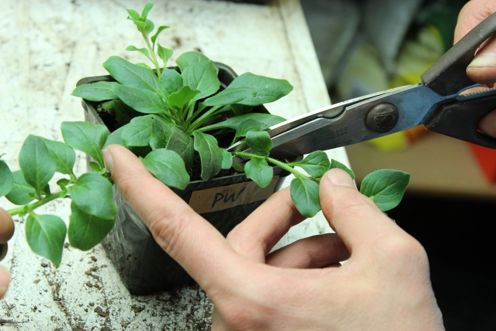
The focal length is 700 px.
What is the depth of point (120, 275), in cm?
38.4
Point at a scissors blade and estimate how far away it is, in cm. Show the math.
Pixel: (357, 123)
Edges: (238, 149), (451, 96)
Size in the image = √((451 - 238)² + (149 - 96)²) = 219 px
Physical size ≈ 11.0 cm
Depth = focal length × physical size / size in the image = 700 × 11.0 / 219 = 35.2 cm
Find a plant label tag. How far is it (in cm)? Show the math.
Pixel: (230, 195)
Edges: (188, 203), (274, 186)
Size in the image = √((274 - 188)² + (203 - 186)²) = 88 px
Physical size ≈ 4.2 cm
Depth = focal length × physical size / size in the image = 700 × 4.2 / 88 = 33.4 cm
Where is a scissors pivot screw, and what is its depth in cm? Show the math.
Pixel: (382, 117)
Edges: (366, 125), (397, 109)
Size in the image = √((397 - 366)² + (125 - 109)²) = 35 px
Physical size ≈ 1.8 cm
Depth = focal length × physical size / size in the image = 700 × 1.8 / 35 = 36.0 cm
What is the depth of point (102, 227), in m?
0.291
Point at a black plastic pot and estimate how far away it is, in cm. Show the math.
Pixel: (202, 199)
Edges: (121, 277), (265, 110)
Size in the image = √((265 - 121)² + (277 - 110)²) = 221 px
Physical size ≈ 11.2 cm
Depth = focal length × physical size / size in the image = 700 × 11.2 / 221 = 35.5 cm
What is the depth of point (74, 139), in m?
0.305
